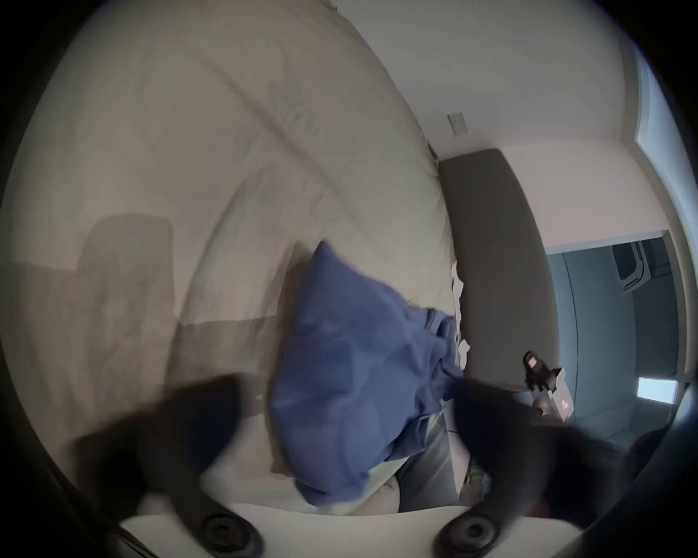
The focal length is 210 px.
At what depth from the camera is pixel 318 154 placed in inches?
6.62

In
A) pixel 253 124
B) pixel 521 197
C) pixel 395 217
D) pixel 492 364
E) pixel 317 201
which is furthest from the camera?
pixel 521 197

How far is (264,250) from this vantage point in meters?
0.116

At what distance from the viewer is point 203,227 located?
8.4cm

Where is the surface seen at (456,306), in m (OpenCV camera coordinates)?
(0.441, 0.109, 0.778)

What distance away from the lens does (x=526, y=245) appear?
2.533 ft

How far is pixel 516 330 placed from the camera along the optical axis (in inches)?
27.90

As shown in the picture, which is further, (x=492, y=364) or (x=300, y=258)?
(x=492, y=364)

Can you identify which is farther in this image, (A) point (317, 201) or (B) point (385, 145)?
(B) point (385, 145)

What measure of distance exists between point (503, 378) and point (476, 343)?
21.7cm

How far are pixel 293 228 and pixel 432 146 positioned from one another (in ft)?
4.945

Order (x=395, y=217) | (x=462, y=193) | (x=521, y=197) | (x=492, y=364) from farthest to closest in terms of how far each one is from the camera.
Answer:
1. (x=462, y=193)
2. (x=521, y=197)
3. (x=492, y=364)
4. (x=395, y=217)

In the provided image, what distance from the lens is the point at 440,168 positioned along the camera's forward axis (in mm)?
1229

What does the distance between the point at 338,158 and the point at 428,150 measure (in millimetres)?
1133

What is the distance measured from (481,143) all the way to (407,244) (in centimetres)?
139.7

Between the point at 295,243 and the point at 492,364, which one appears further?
the point at 492,364

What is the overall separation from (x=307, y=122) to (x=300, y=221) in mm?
110

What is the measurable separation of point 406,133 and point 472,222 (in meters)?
0.666

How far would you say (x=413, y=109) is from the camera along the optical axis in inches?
36.79

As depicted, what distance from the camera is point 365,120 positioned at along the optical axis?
0.921 ft

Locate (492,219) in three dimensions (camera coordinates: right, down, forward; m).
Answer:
(0.773, -0.330, 0.918)

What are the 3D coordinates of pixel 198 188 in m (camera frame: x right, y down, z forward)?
(-0.078, -0.047, 0.081)

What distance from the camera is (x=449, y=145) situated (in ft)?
3.735
